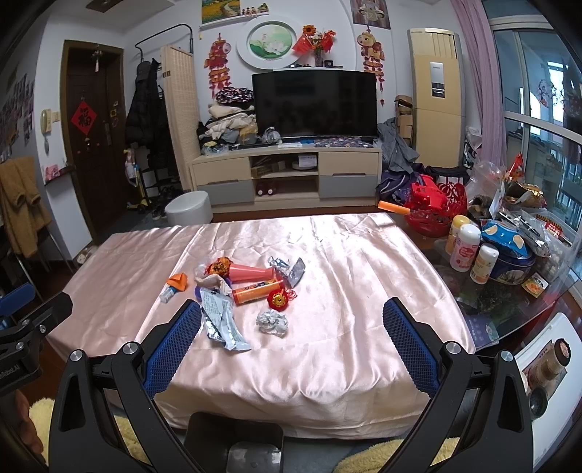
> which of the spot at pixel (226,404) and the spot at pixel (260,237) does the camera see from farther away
spot at pixel (260,237)
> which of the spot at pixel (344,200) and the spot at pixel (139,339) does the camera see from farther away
spot at pixel (344,200)
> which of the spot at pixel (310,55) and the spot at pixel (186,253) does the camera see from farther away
spot at pixel (310,55)
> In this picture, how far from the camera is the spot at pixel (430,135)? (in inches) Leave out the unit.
58.3
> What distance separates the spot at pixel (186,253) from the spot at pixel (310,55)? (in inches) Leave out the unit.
81.0
